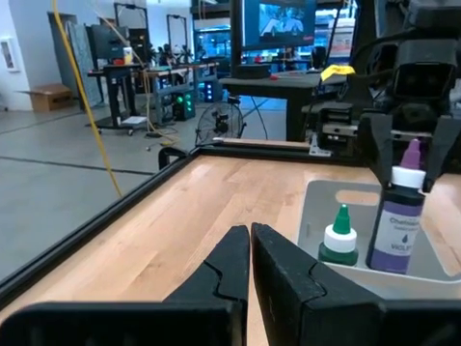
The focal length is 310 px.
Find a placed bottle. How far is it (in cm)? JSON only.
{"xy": [337, 247], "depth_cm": 27.9}
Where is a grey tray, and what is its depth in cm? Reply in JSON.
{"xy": [426, 283], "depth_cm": 23.7}
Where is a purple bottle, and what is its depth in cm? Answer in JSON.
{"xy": [396, 223], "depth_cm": 26.2}
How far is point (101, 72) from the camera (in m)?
3.788
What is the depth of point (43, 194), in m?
2.531
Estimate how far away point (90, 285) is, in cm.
37.4
